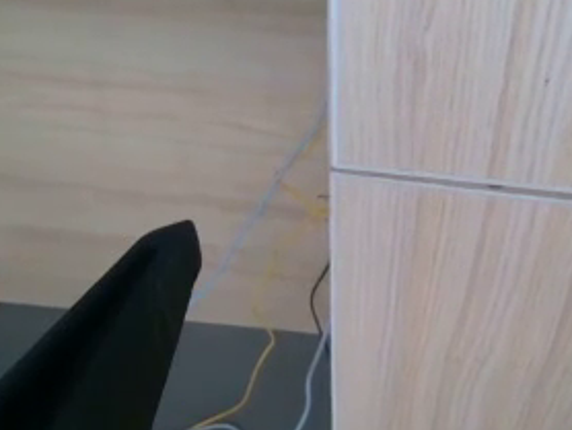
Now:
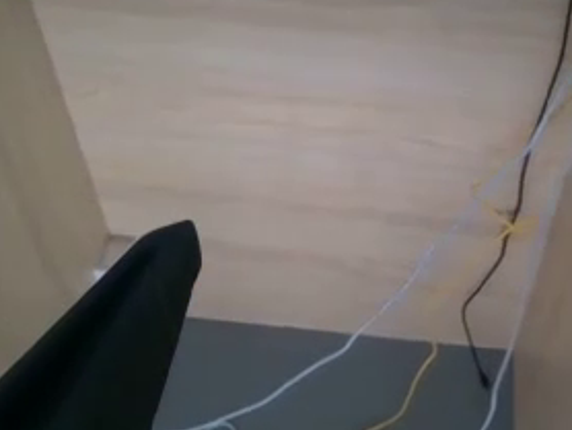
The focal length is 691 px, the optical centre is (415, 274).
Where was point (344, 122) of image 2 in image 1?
[154, 106]
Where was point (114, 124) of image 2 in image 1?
out of view
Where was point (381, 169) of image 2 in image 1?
[201, 155]
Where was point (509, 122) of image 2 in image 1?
[315, 105]
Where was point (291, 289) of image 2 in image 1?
hidden
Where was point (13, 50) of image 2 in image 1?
out of view
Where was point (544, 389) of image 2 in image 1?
hidden
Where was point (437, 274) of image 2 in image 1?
[280, 262]
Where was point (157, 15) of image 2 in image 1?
out of view
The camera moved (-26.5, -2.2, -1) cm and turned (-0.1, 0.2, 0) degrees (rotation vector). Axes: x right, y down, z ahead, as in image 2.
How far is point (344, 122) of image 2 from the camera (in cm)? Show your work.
In image 1: (154, 106)
Lens distortion: small
Corrected for the turn = (154, 106) rotated by (0.1, -0.2, 0) degrees = (151, 104)
Parallax in x = 151 - 344 = -193 px
Pixels from centre = 151 - 415 = -264 px
Depth = (focal length * move right - pixels from centre * move ahead) / parallax = (691 * (-26.5) - (-264) * (-1)) / (-193) = (-18311.5 - 264) / (-193) = -18575.5 / (-193) = 96.2 cm
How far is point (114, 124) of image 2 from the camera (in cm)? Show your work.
In image 1: out of view, so can't triangulate
Estimated depth ~ 98.9 cm
